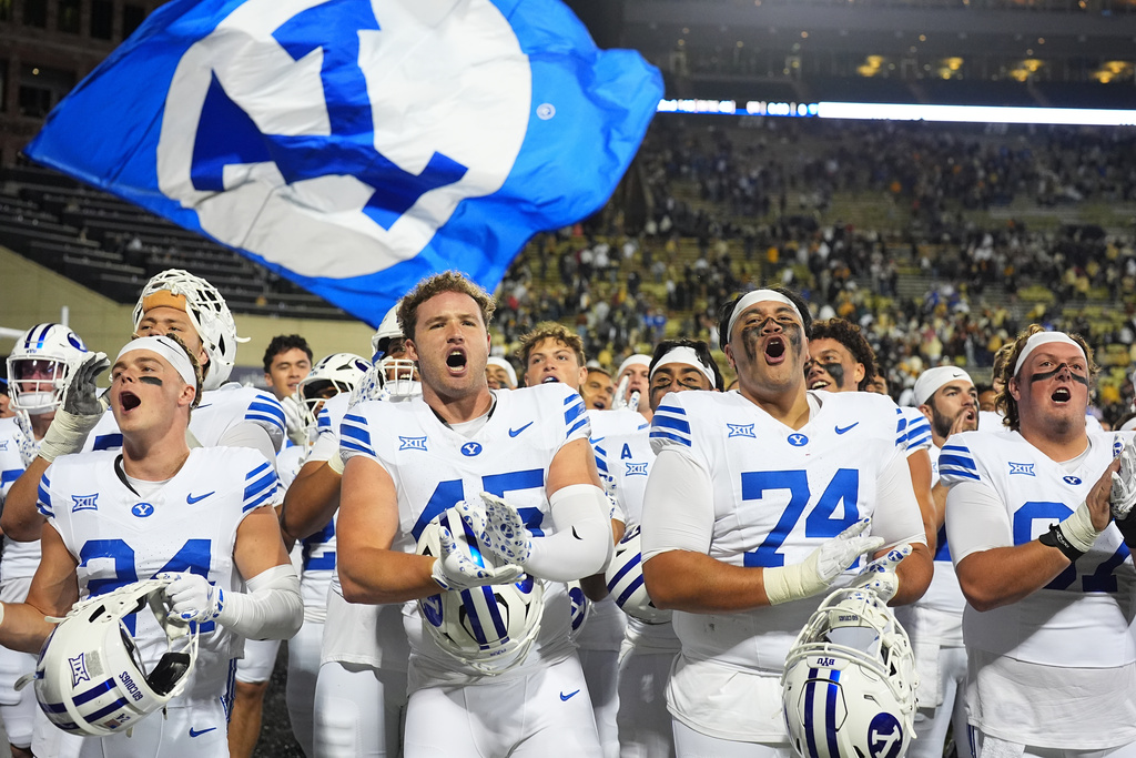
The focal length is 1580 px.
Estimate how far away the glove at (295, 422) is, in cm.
530.0
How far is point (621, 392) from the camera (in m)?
6.160
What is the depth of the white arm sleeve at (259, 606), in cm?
322.0
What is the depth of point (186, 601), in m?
3.000
